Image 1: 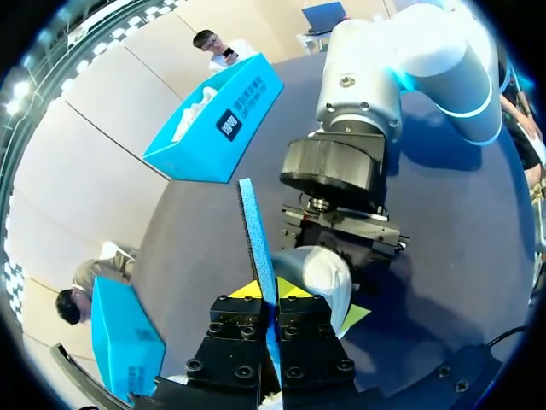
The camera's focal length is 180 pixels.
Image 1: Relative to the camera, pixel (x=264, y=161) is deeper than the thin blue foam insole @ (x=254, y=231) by 0.252 m.
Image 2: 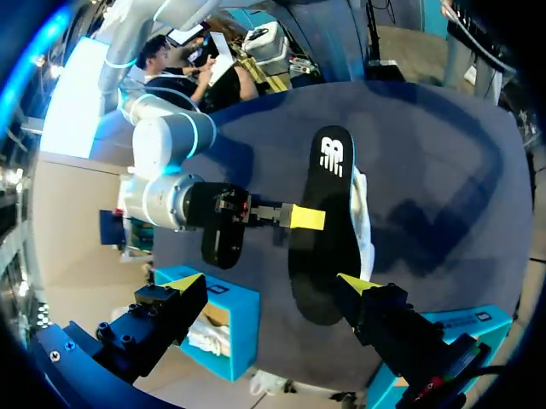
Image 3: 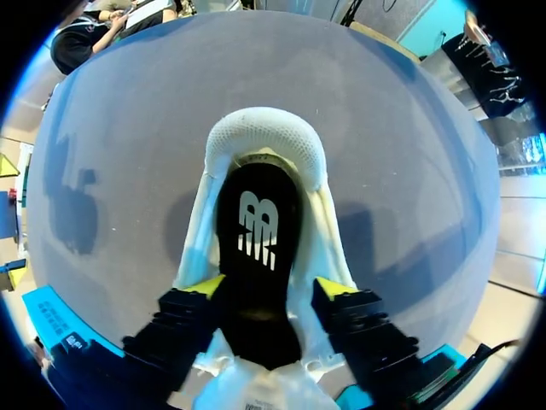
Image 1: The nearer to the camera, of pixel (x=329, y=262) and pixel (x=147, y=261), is pixel (x=329, y=262).
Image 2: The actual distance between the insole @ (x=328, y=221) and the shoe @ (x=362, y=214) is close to 0.147 m.
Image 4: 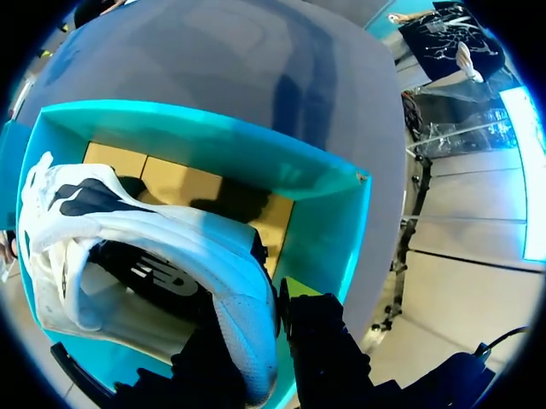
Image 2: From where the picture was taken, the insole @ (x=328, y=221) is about 0.199 m away.
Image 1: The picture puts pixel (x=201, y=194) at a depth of 0.409 m.
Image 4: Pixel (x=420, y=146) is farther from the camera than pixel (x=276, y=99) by 1.044 m.
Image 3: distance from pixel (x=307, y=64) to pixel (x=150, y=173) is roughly 0.232 m
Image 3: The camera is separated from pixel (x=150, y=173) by 0.166 m.
